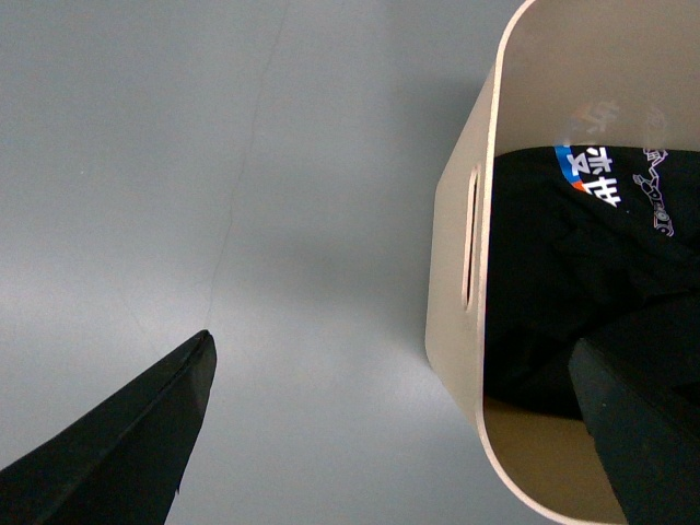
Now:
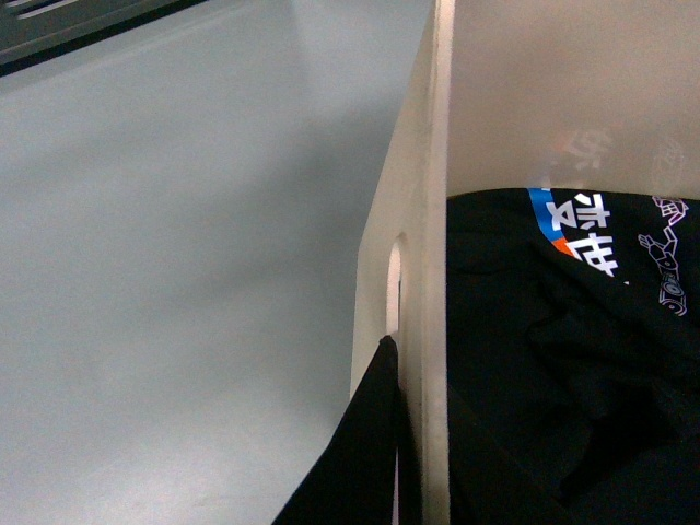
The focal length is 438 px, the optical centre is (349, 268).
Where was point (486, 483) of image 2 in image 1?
on the gripper
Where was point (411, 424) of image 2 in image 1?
on the gripper
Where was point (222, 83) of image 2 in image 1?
[305, 49]
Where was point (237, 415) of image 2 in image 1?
[315, 303]
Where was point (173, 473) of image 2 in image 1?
[266, 342]
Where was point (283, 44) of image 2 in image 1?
[354, 17]
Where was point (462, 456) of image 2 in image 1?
on the gripper
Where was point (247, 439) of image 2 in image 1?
[322, 321]
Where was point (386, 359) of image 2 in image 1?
on the gripper
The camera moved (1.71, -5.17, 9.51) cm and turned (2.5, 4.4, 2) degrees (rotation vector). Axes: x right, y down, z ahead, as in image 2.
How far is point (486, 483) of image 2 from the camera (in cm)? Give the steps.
Same point in image 1: it moves with the camera, so can't triangulate
Depth by eye: about 6.0 cm
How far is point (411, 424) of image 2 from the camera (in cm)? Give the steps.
Same point in image 1: it moves with the camera, so can't triangulate
Depth by eye: about 7.3 cm
